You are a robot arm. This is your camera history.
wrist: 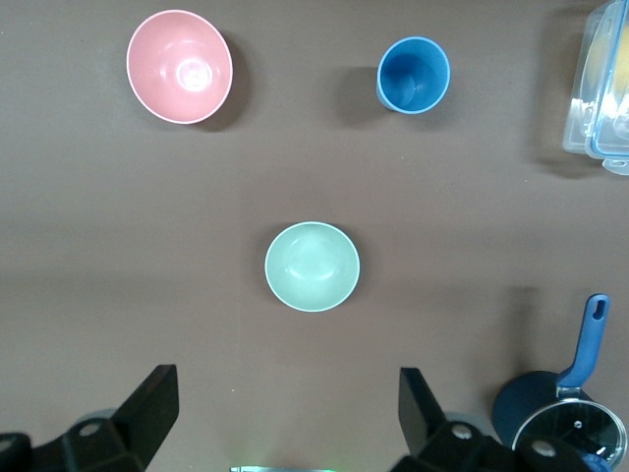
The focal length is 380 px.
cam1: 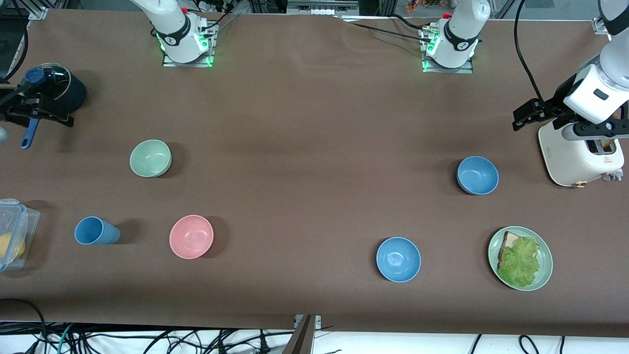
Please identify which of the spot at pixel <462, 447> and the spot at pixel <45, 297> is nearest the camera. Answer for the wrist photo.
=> The spot at pixel <462, 447>.
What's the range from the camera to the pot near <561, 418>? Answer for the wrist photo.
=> Around 0.552 m.
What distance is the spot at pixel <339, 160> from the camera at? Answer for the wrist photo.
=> Around 0.558 m.
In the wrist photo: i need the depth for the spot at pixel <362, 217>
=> Around 0.578 m.
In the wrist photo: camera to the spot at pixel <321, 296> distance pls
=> Around 0.578 m.
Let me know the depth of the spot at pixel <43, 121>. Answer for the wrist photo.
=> Around 0.549 m.
